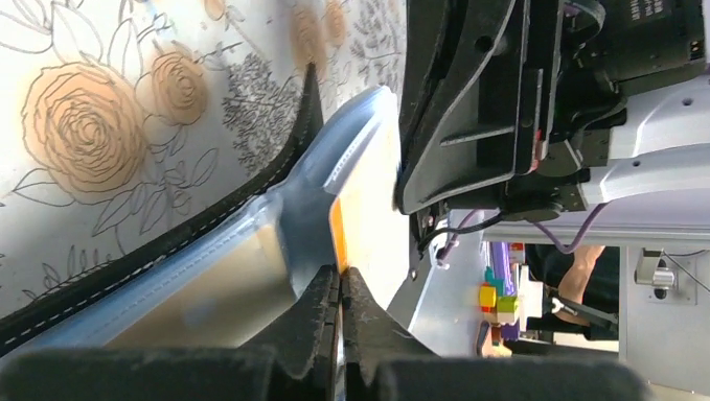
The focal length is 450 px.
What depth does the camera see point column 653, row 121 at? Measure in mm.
305 mm
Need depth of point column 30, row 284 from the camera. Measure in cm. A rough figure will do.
11 cm
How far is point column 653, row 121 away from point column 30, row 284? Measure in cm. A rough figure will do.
35 cm
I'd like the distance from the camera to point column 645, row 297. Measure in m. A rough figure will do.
1.00 m
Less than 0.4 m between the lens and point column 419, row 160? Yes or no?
yes
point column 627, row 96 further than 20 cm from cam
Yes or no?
yes
